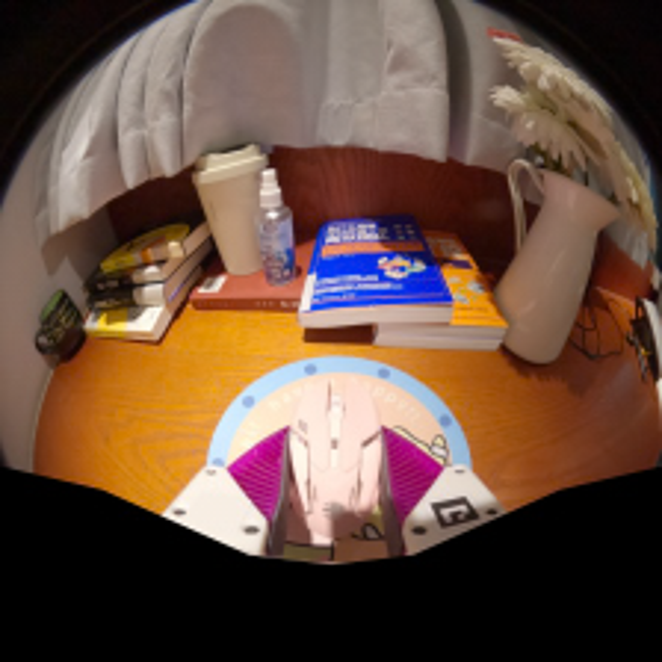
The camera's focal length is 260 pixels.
1. Compute the depth of the spot at pixel 477,459 in camera coordinates.
17.5 cm
2. How far is the spot at pixel 359,379 from me, looking through this camera?
23.8 cm
3. What's nearer the camera in this picture, the spot at pixel 453,415 or the spot at pixel 471,503?
The spot at pixel 471,503
